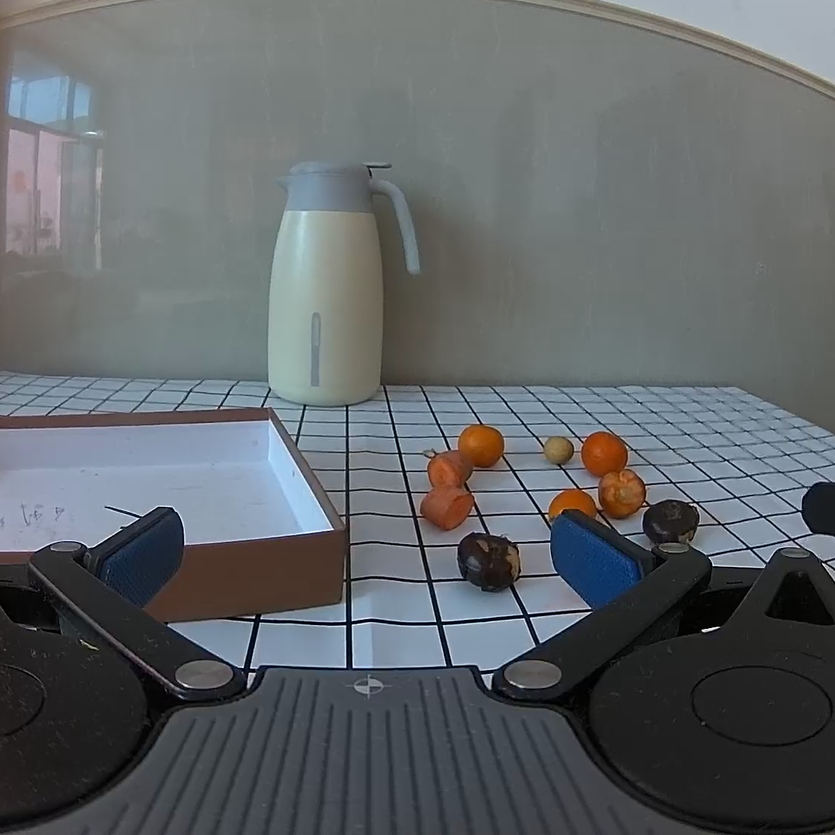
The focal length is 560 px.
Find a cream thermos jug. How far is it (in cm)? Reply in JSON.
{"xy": [327, 285], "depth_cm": 59.9}
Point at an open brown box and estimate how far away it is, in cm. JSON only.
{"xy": [70, 483], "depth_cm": 38.9}
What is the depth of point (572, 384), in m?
0.762
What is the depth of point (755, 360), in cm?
76.5
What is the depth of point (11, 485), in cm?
37.0
